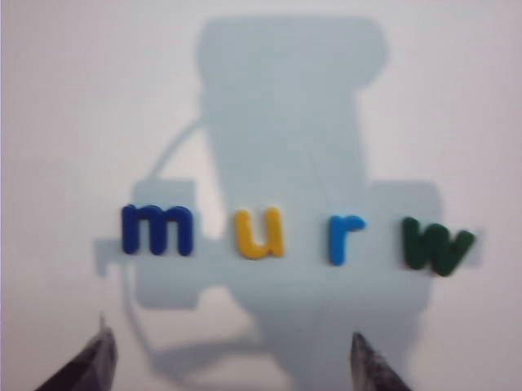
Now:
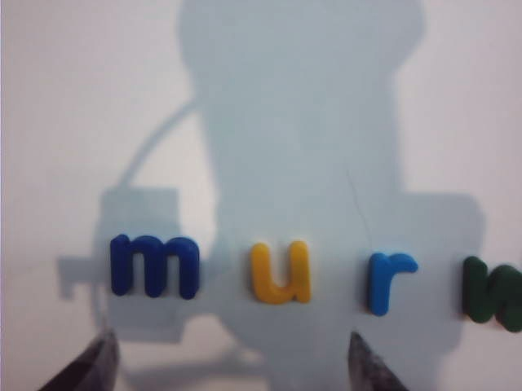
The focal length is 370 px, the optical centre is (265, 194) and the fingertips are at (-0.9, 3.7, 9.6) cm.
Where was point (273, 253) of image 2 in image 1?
[252, 218]
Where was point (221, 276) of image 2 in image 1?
[212, 238]
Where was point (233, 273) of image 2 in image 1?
[224, 237]
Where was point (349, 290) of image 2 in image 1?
[314, 246]
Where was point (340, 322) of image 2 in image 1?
[307, 272]
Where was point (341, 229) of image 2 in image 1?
[306, 197]
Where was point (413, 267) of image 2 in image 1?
[362, 225]
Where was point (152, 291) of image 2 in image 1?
[155, 250]
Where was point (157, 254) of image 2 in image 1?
[159, 219]
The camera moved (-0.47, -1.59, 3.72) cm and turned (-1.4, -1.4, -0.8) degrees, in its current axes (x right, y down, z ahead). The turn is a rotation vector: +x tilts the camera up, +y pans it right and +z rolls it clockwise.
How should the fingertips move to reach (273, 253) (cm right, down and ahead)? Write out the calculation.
Match in image 1: (252, 218)
Lens distortion: small
Without the rotation = (252, 218) rotated by (1.4, 1.4, 0.8) degrees = (261, 209)
Shift in y = 209 - 253 = -44 px
Pixels from centre = 209 - 194 = 15 px
Depth = (focal length · move down - pixels from centre · move ahead) / shift = (370 · (-1.59) - 15 · 3.72) / (-44) = (-588.3 - 55.8) / (-44) = -644.1 / (-44) = 14.6 cm
Right of the camera = (x - centre x) · depth / focal length = (273 - 265) · 14.6 / 370 = 0.3 cm
Down from the camera = (y - centre y) · depth / focal length = (253 - 194) · 14.6 / 370 = 2.3 cm
From the fingertips = (right, down, depth) - fingertips = (0.3, 2.3, 14.6) - (-0.9, 3.7, 9.6) = (1.2, -1.4, 5.0) cm
Between the fingers? no
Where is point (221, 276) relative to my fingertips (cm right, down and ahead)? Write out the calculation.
Match in image 1: (212, 238)
Lens distortion: small
Without the rotation = (212, 238) rotated by (1.4, 1.4, 0.8) degrees = (221, 228)
Shift in y = 228 - 276 = -48 px
Pixels from centre = 228 - 194 = 34 px
Depth = (focal length · move down - pixels from centre · move ahead) / shift = (370 · (-1.59) - 34 · 3.72) / (-48) = (-588.3 - 126.48) / (-48) = -714.78 / (-48) = 14.9 cm
Right of the camera = (x - centre x) · depth / focal length = (221 - 265) · 14.9 / 370 = -1.8 cm
Down from the camera = (y - centre y) · depth / focal length = (276 - 194) · 14.9 / 370 = 3.3 cm
From the fingertips = (right, down, depth) - fingertips = (-1.8, 3.3, 14.9) - (-0.9, 3.7, 9.6) = (-0.9, -0.4, 5.3) cm
Between the fingers? no
